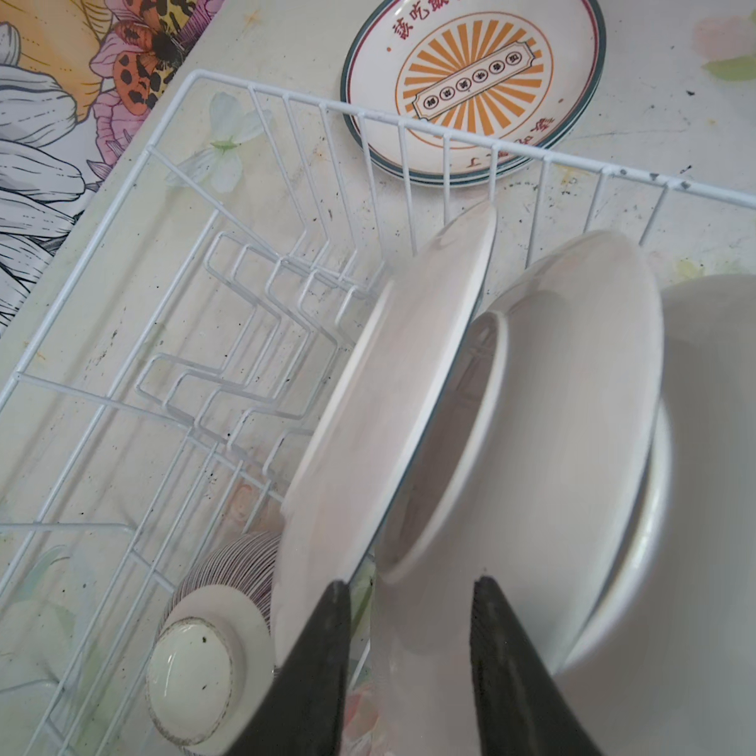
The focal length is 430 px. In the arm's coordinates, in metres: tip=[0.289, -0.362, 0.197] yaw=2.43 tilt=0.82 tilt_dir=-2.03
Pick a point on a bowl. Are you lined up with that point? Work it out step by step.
Bowl: pixel (517, 494)
Where the gripper would land if lowered straight down: (434, 588)
Gap right in the image ~ 0.025 m
Gap up in the image ~ 0.023 m
Image right, in the arm's axes = (cos(yaw), sin(yaw)) = (cos(2.43), sin(2.43)) = (-0.757, 0.653)
Image up, in the arm's axes = (-sin(yaw), cos(yaw)) = (-0.653, -0.757)
Move = gap right * image right + gap up * image up = 0.025 * (-0.757, 0.653) + 0.023 * (-0.653, -0.757) = (-0.034, -0.001) m
New position = tip + move = (0.289, -0.362) + (-0.034, -0.001) = (0.255, -0.363) m
Distance to move = sqrt((-0.034)**2 + (-0.001)**2) = 0.034 m
Lined up (within 0.02 m)? 0.034 >= 0.02, so no
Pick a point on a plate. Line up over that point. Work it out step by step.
Plate: pixel (496, 67)
Where the gripper would land if lowered straight down: (434, 588)
Gap right in the image ~ 0.033 m
Gap up in the image ~ 0.328 m
Image right, in the arm's axes = (cos(yaw), sin(yaw)) = (cos(2.43), sin(2.43)) = (-0.757, 0.653)
Image up, in the arm's axes = (-sin(yaw), cos(yaw)) = (-0.653, -0.757)
Move = gap right * image right + gap up * image up = 0.033 * (-0.757, 0.653) + 0.328 * (-0.653, -0.757) = (-0.239, -0.227) m
New position = tip + move = (0.289, -0.362) + (-0.239, -0.227) = (0.050, -0.589) m
Distance to move = sqrt((-0.239)**2 + (-0.227)**2) = 0.330 m
Already lined up (within 0.02 m)? 0.330 >= 0.02, so no
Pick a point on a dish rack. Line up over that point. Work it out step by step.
Dish rack: pixel (135, 450)
Where the gripper would land if lowered straight down: (434, 588)
Gap right in the image ~ -0.274 m
Gap up in the image ~ 0.066 m
Image right, in the arm's axes = (cos(yaw), sin(yaw)) = (cos(2.43), sin(2.43)) = (-0.757, 0.653)
Image up, in the arm's axes = (-sin(yaw), cos(yaw)) = (-0.653, -0.757)
Move = gap right * image right + gap up * image up = -0.274 * (-0.757, 0.653) + 0.066 * (-0.653, -0.757) = (0.164, -0.229) m
New position = tip + move = (0.289, -0.362) + (0.164, -0.229) = (0.453, -0.591) m
Distance to move = sqrt(0.164**2 + (-0.229)**2) = 0.282 m
Already lined up (within 0.02 m)? 0.282 >= 0.02, so no
